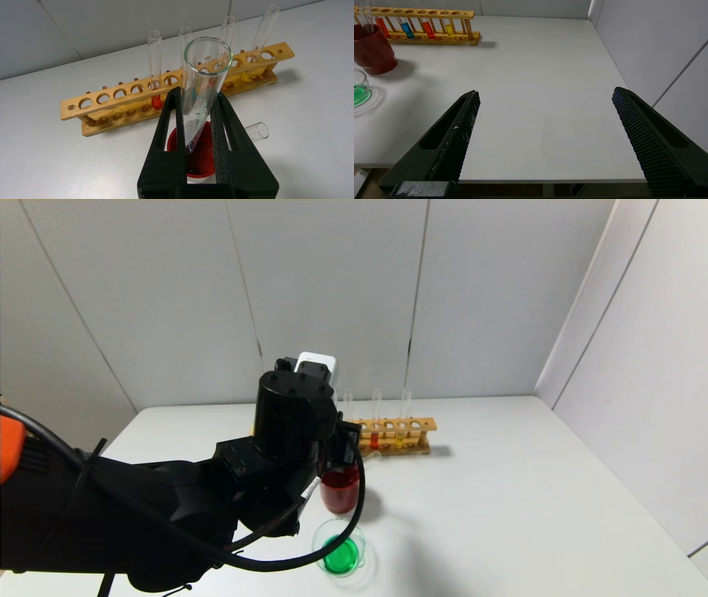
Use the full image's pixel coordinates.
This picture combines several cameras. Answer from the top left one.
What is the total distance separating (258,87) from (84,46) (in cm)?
43.0

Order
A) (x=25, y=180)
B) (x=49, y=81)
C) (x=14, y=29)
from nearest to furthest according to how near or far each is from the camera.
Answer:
(x=25, y=180), (x=14, y=29), (x=49, y=81)

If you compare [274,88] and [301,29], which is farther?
[301,29]

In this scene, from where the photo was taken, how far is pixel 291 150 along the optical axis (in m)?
0.333

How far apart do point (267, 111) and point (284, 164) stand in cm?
10.4

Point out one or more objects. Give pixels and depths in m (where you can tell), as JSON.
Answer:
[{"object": "clear test tube", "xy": [205, 69]}, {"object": "dark red cup", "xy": [202, 162]}, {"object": "wooden rack", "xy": [110, 102], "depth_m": 0.312}]

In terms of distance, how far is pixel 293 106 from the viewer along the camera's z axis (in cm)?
37.7

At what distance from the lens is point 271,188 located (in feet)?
0.214

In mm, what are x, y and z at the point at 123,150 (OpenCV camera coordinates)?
(-101, 98, 360)

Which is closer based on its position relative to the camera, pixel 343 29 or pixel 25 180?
pixel 25 180

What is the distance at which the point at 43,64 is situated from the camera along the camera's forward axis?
19.05 inches

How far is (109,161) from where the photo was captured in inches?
13.85

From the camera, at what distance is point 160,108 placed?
1.252 ft

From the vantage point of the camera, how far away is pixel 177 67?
1.493 ft

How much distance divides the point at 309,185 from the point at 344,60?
310 mm

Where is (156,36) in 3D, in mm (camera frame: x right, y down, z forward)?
(-27, -83, 247)

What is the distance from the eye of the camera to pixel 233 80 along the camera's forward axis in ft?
1.323

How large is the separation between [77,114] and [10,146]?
8.34 inches
